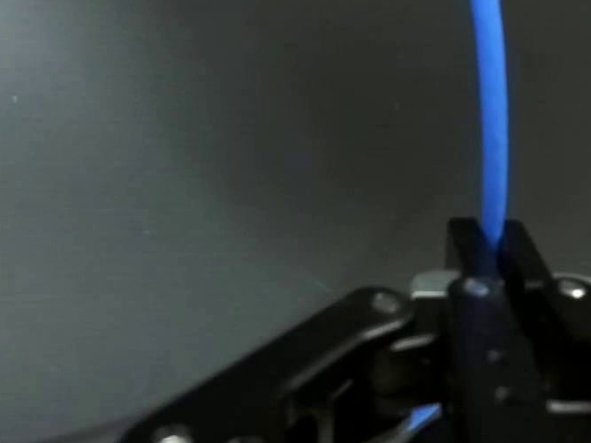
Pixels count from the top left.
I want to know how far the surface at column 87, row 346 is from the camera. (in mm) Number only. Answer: 273
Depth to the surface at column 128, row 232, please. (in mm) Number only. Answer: 252
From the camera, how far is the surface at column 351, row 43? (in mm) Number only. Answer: 234
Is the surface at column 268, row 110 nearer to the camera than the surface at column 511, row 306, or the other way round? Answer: surface at column 511, row 306
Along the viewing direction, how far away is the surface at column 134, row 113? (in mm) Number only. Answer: 229
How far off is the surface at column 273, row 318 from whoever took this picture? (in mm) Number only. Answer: 290
